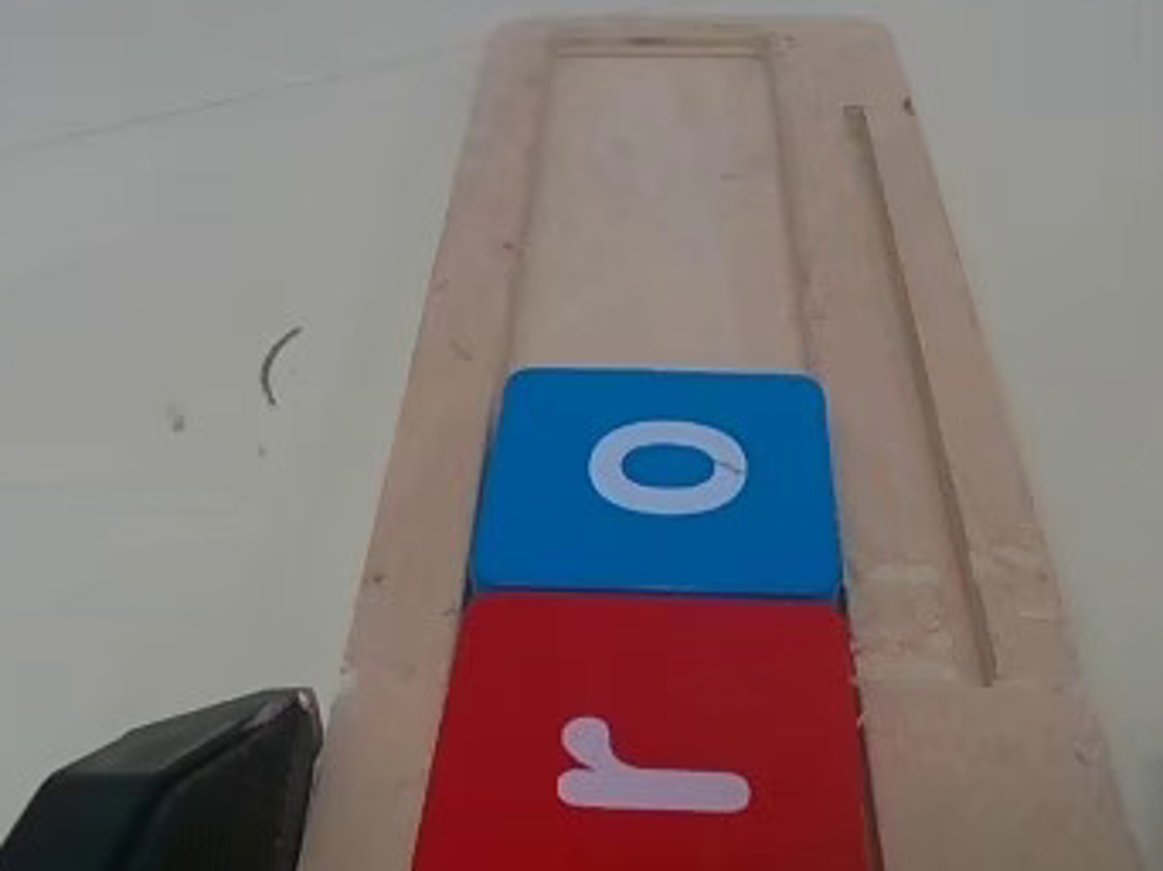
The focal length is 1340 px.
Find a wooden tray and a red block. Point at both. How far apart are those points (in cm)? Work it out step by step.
Wooden tray: at (685, 195), depth ≈ 17.2 cm
Red block: at (647, 760), depth ≈ 10.1 cm
Gap across the image ≈ 6.5 cm
Depth gap = 17.2 − 10.1 = 7.1 cm
Distance = √(gap across the image² + depth gap²) = √(6.5² + 7.1²) = 9.6 cm
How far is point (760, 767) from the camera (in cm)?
10.0
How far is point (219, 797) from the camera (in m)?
0.082
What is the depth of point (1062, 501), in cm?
13.0
